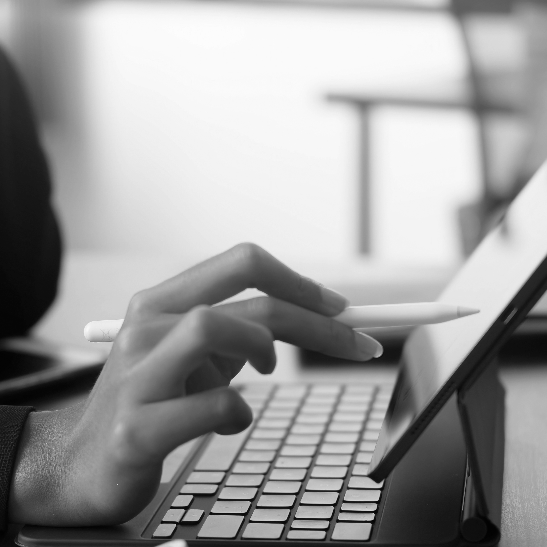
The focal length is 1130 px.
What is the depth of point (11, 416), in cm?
53.0
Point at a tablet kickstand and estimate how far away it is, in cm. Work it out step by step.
Pixel: (482, 454)
Edges: (482, 541), (492, 361)
Size in pixels = sqrt((492 - 482)^2 + (541 - 361)^2) = 180 px
Real size ≈ 7.2 cm
Depth = focal length * real size / size in pixels = 1130 * 7.2 / 180 = 45.2 cm
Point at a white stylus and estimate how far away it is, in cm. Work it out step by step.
Pixel: (346, 318)
Edges: (83, 332), (477, 310)
Size in pixels = sqrt((477 - 83)^2 + (332 - 310)^2) = 395 px
Real size ≈ 16.6 cm
Depth = focal length * real size / size in pixels = 1130 * 16.6 / 395 = 47.5 cm
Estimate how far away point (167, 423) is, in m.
0.441
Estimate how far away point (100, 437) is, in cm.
47.1
